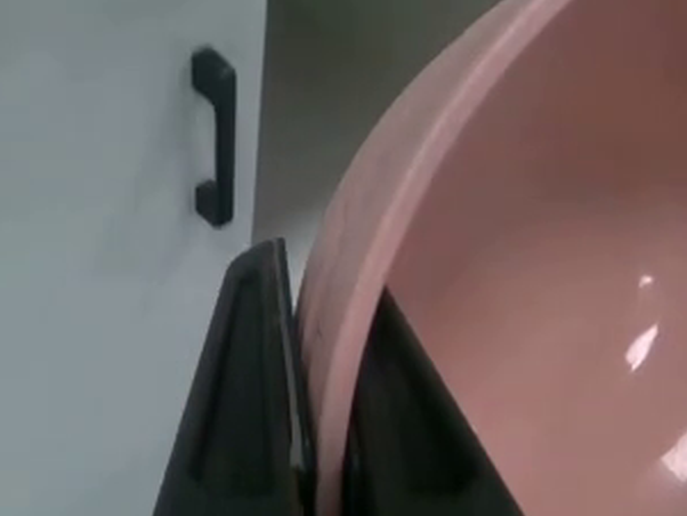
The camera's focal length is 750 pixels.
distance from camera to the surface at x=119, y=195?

That's 0.362 metres.

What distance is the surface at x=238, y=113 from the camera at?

It's roughly 0.388 metres from the lens.

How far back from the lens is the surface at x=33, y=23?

The depth is 0.273 metres.

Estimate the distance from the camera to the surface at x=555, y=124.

Approximately 0.134 metres.

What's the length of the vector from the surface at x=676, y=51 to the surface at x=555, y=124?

Somewhere around 0.021 metres.

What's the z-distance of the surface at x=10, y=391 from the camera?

I'd estimate 0.391 metres.

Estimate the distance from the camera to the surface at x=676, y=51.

That's 0.129 metres.

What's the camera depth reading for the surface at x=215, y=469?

Roughly 0.075 metres from the viewpoint.

